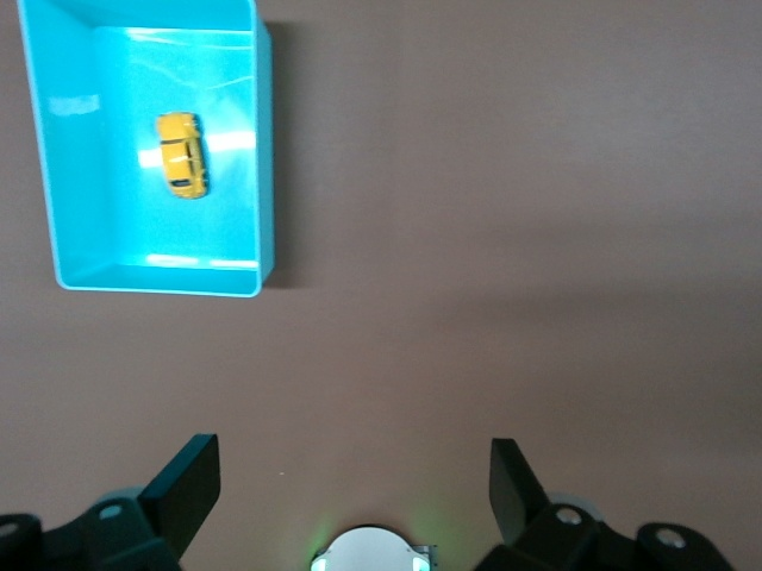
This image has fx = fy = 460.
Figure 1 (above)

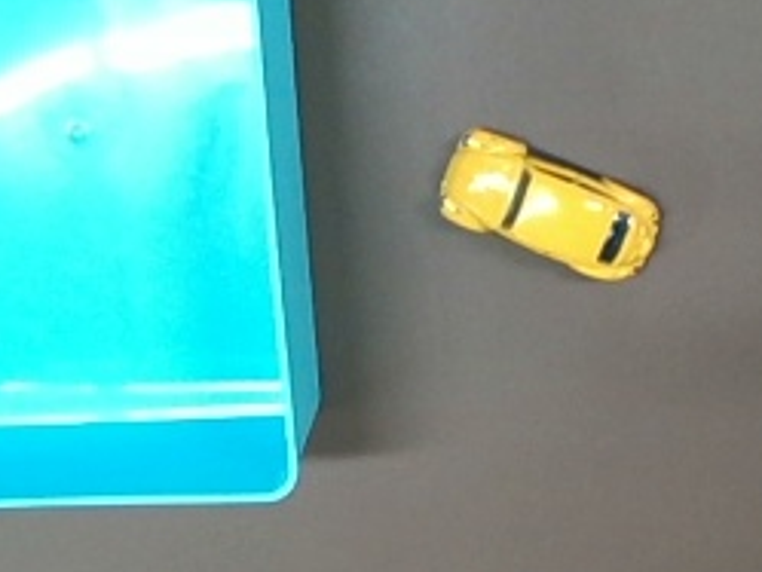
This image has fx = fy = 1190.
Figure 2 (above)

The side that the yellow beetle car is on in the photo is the right.
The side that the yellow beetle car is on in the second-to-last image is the left.
